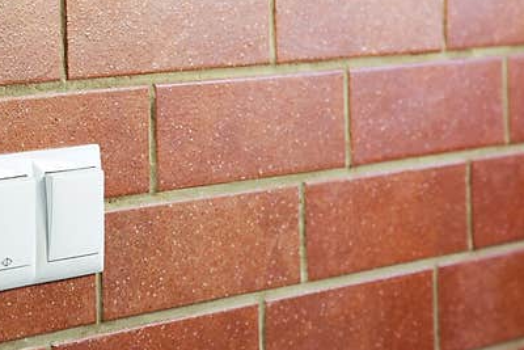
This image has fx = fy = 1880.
- How far is the light switch at x=4, y=223 from me, looking through this camera? [mm]
- 1125 mm
